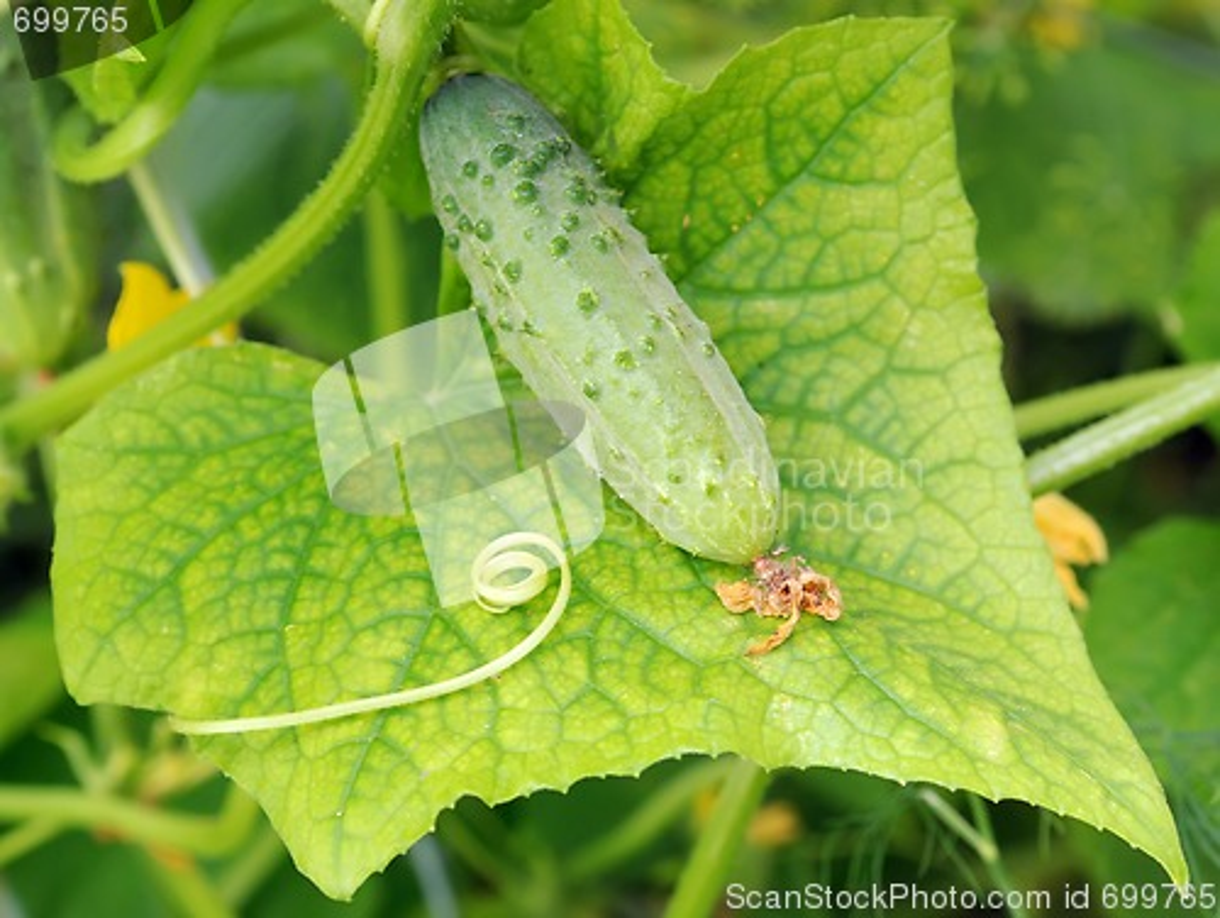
Do you think the curly tendril or the yellow flower at (152, 308) is closer to the camera? Return JSON.
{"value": "curly tendril"}
how wide the small green cucumber at (596, 321) is in mm? A rough figure will do. Return JSON.
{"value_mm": 28}
Say the depth of the large green leaf at (640, 626). Use mm. A rough figure will do. Return JSON.
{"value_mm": 393}
